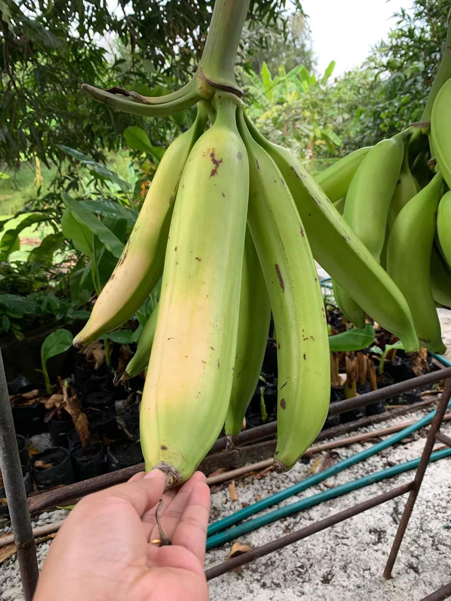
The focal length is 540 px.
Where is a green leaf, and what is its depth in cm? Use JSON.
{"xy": [93, 225], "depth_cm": 124.2}
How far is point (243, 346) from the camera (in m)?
0.610
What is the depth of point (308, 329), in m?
0.510
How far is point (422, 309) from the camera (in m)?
0.687
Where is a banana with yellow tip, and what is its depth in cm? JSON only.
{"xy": [199, 304], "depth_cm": 44.6}
